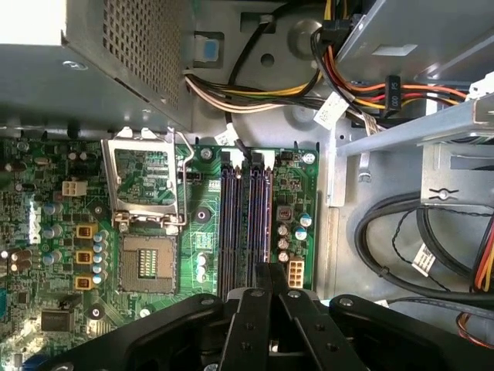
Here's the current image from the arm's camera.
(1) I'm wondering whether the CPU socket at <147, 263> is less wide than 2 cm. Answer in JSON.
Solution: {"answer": false}
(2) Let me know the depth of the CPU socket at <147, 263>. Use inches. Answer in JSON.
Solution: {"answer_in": 8.6}
